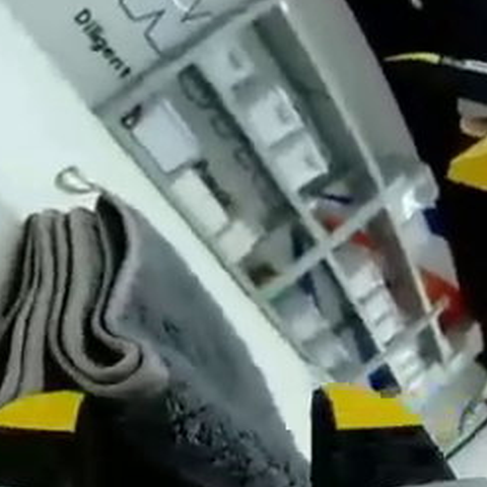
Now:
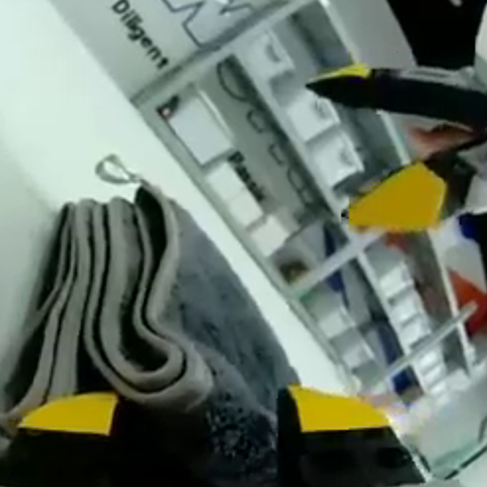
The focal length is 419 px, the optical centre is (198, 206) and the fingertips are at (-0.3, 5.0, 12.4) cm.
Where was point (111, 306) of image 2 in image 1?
[74, 310]
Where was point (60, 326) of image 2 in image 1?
[26, 330]
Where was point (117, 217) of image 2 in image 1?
[78, 226]
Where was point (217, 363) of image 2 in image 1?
[175, 359]
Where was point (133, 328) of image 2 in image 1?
[92, 329]
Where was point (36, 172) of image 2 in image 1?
[0, 185]
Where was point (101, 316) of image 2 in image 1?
[64, 319]
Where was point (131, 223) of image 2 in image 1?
[92, 232]
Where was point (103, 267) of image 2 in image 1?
[66, 273]
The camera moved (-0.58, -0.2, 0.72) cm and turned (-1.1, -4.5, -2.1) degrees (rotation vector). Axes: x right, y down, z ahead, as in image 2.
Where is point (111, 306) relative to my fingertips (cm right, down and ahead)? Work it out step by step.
Match in image 1: (74, 310)
Lens distortion: too large to triangulate
Depth by eye ≈ 14.7 cm
Right of the camera ≈ -3.2 cm
Down from the camera ≈ 3.6 cm
From the fingertips = (right, down, depth) - fingertips = (-3.2, 3.6, 14.7) - (-0.3, 5.0, 12.4) = (-2.9, -1.4, 2.3) cm
Between the fingers? no
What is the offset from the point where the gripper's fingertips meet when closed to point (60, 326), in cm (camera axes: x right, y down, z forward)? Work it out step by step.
Match in image 1: (26, 330)
Lens distortion: too large to triangulate
Depth by eye ≈ 13.7 cm
Right of the camera ≈ -4.9 cm
Down from the camera ≈ 4.2 cm
From the fingertips = (right, down, depth) - fingertips = (-4.9, 4.2, 13.7) - (-0.3, 5.0, 12.4) = (-4.6, -0.8, 1.3) cm
Between the fingers? maybe
